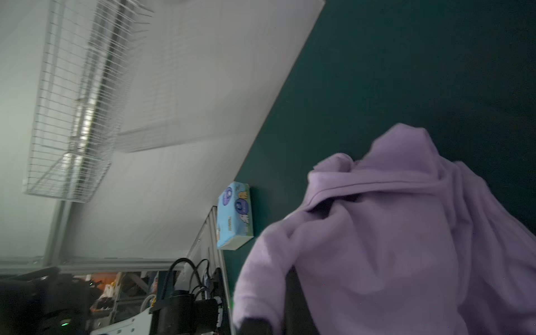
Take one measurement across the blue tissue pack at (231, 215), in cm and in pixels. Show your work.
Real size: about 9.2 cm
Endpoints: (217, 216), (251, 214)
Size in pixels = sqrt((251 - 217)^2 + (216 - 214)^2) = 34 px
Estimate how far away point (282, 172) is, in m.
0.44
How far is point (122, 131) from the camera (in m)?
0.48
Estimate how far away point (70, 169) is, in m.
0.45
